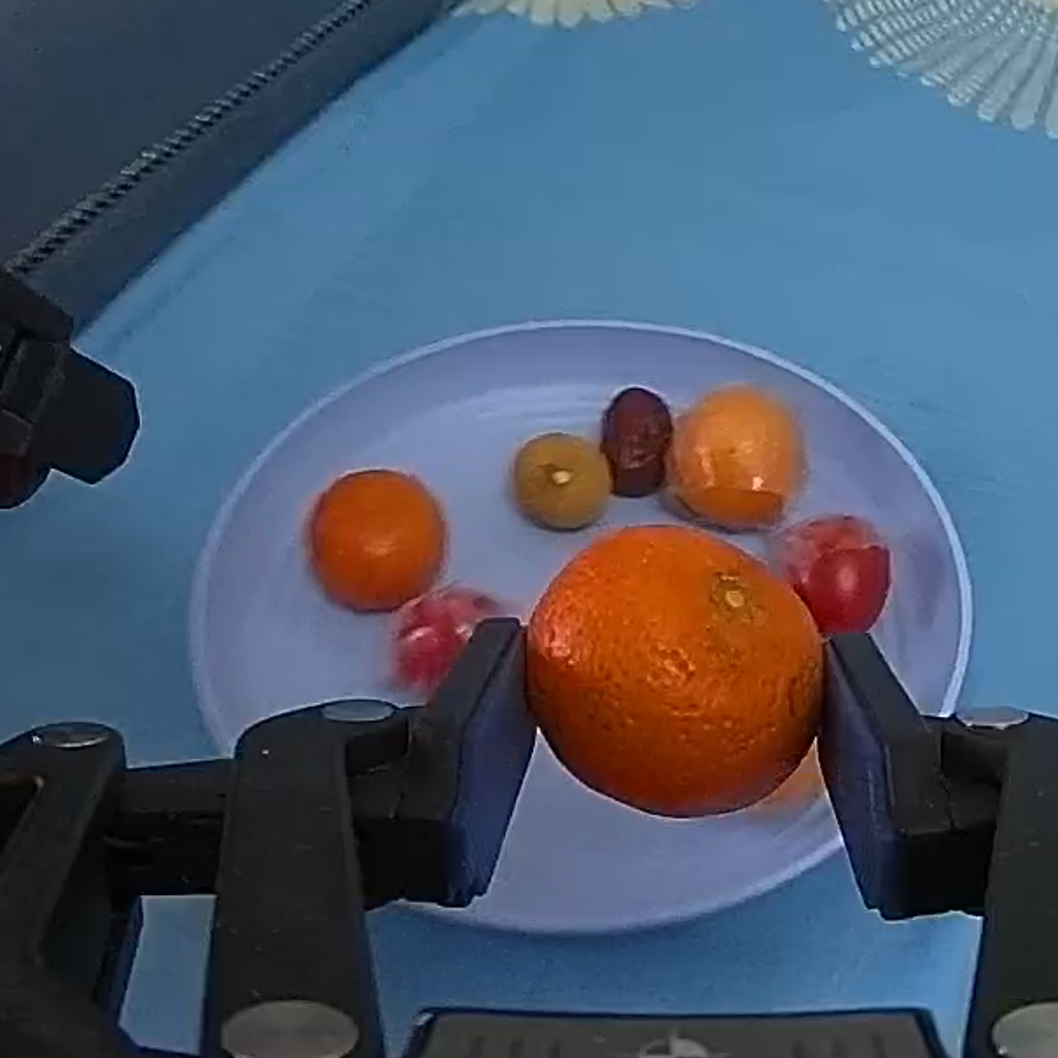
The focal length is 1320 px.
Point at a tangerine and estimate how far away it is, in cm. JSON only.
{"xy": [674, 674], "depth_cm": 13.1}
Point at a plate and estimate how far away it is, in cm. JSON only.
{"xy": [441, 413], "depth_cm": 39.6}
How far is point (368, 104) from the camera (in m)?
0.538
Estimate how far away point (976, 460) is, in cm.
40.0
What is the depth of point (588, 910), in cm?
27.7
